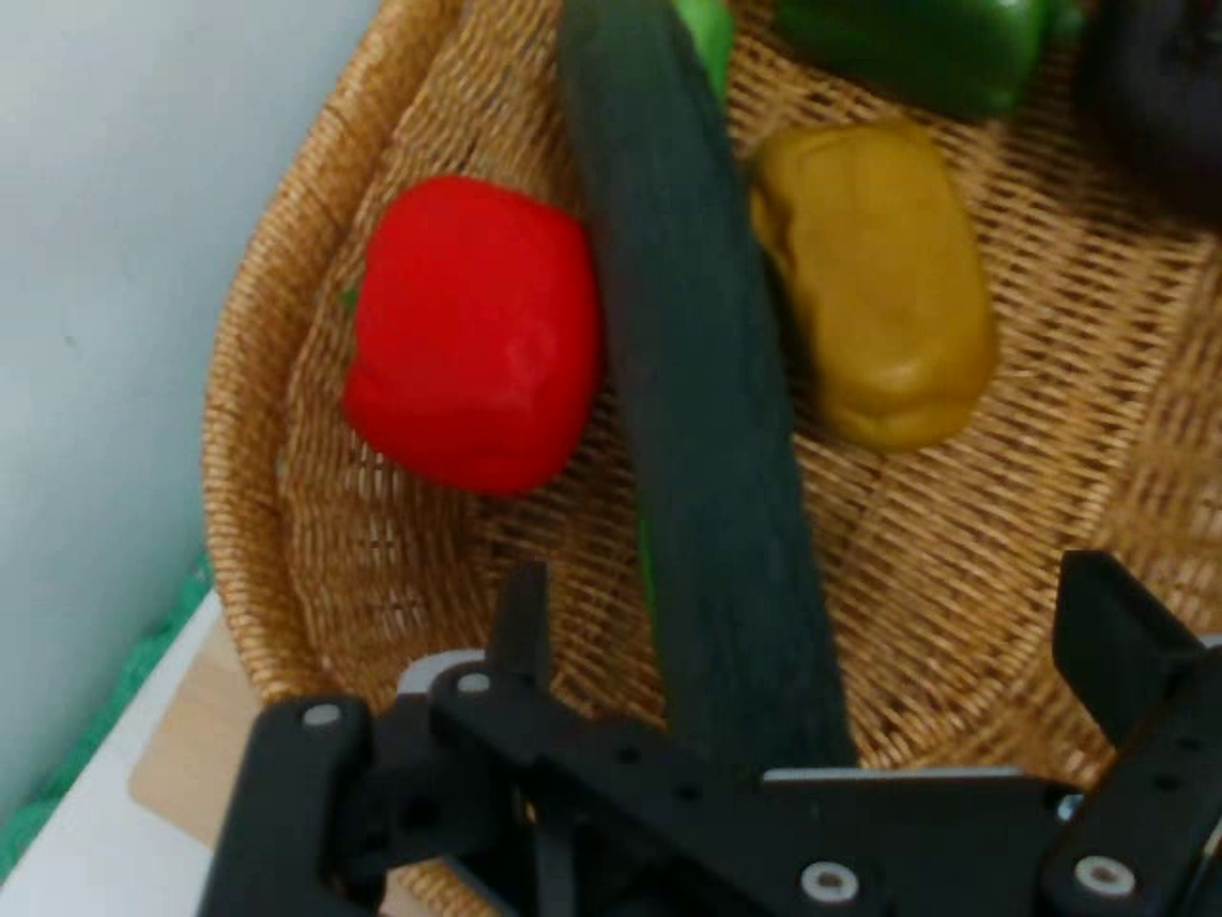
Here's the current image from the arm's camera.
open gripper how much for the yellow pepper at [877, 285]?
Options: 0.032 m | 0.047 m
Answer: 0.047 m
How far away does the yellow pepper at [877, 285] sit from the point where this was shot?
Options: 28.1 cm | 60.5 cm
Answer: 28.1 cm
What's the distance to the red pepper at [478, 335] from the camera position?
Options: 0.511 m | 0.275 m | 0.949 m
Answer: 0.275 m
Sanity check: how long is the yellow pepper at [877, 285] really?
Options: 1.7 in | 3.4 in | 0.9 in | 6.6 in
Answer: 3.4 in
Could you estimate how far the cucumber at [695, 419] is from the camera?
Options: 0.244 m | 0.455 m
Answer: 0.244 m
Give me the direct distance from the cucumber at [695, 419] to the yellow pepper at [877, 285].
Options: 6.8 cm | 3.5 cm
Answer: 6.8 cm
